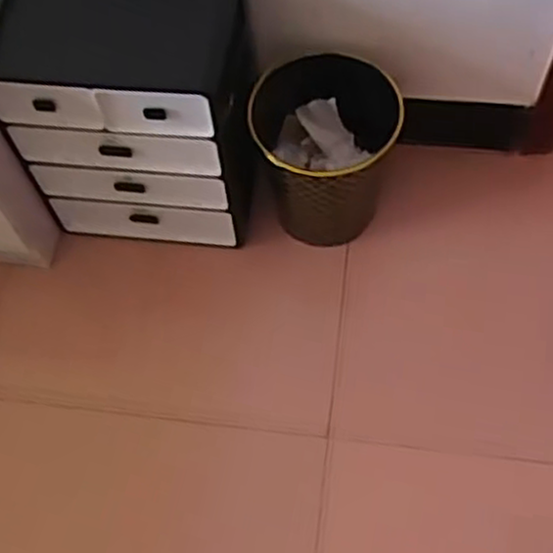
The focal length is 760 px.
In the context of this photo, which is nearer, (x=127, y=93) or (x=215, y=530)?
(x=127, y=93)

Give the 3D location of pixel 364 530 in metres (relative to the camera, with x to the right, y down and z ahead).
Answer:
(0.135, 0.390, 1.163)

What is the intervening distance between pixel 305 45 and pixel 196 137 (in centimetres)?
26.1

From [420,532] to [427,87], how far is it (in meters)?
0.717

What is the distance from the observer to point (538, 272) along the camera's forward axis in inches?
52.00

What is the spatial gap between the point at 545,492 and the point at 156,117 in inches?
31.37

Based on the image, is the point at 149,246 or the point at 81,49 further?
the point at 149,246

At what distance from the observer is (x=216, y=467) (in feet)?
3.976

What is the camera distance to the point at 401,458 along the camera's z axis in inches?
46.11

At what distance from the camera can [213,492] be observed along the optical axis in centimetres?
120.7

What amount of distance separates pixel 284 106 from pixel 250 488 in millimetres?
628

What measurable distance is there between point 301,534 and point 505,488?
318 millimetres

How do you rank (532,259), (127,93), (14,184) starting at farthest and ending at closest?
(532,259) > (14,184) > (127,93)

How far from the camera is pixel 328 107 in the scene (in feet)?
3.993

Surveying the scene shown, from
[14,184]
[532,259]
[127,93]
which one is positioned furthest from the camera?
[532,259]

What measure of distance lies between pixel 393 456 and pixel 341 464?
0.272ft

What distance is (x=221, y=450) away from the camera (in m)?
1.210

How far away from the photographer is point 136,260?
1367 millimetres

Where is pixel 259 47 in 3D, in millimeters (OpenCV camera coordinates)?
(-26, -361, 1189)

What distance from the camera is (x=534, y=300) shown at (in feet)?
4.350

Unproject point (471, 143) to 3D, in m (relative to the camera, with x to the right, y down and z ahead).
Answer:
(0.353, -0.241, 1.371)

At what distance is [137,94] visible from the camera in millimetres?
991

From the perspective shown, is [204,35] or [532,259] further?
[532,259]
